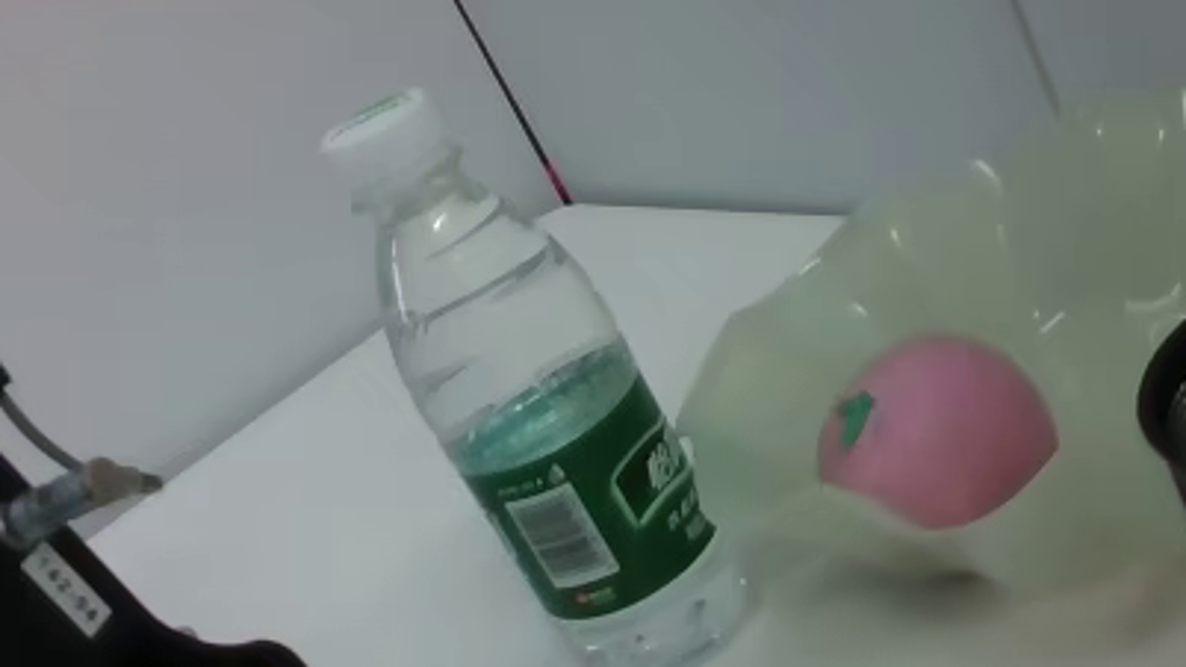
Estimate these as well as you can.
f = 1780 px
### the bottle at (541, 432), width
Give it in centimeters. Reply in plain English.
The span of the bottle at (541, 432) from edge to edge is 5.7 cm.

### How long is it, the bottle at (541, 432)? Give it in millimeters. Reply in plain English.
The physical length of the bottle at (541, 432) comes to roughly 179 mm.

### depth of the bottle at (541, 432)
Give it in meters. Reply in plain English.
The range from the camera to the bottle at (541, 432) is 0.480 m.

